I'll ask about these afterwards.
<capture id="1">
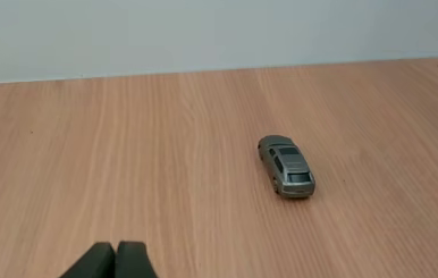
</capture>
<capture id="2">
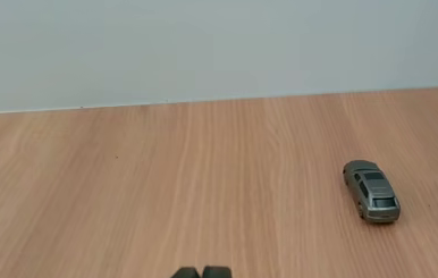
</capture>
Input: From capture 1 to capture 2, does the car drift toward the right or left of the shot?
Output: Right.
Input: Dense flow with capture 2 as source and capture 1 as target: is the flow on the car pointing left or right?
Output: Left.
